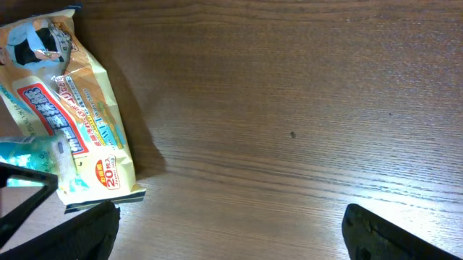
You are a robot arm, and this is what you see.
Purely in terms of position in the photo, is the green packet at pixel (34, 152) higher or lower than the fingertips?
higher
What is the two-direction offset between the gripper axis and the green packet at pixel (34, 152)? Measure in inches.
left by 7.8 / down by 1.9
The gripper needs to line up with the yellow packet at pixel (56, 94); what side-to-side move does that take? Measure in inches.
left by 6.6
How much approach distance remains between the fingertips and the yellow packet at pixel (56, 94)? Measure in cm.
14.5
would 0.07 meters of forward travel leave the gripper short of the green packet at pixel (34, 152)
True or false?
true
